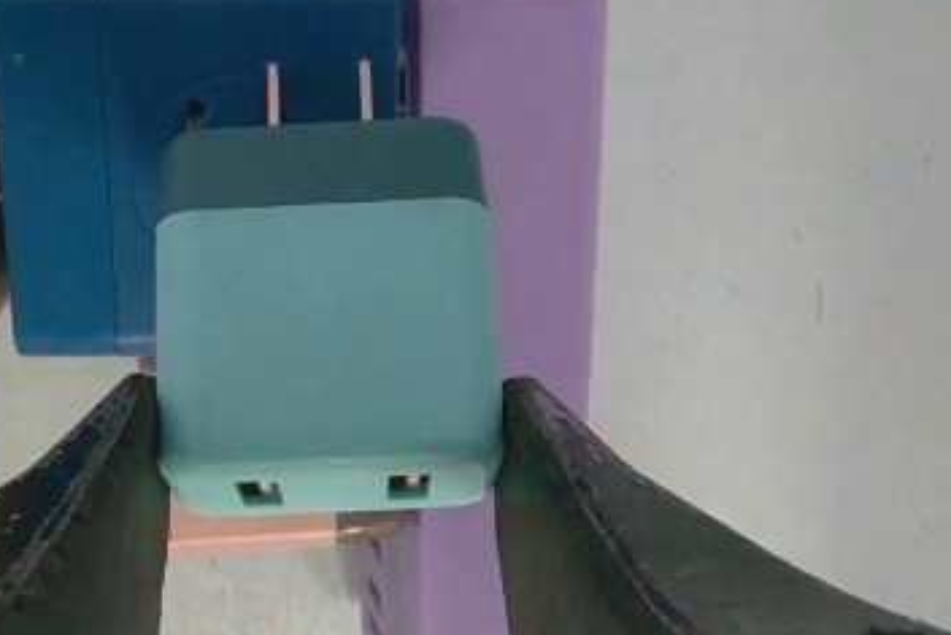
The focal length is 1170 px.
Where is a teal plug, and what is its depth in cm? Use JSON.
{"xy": [325, 282], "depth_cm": 13.8}
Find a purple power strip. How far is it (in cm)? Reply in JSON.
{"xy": [509, 1], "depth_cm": 17.9}
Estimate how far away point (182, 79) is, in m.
0.17
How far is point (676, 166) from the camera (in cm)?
24.8
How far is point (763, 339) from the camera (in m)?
0.27
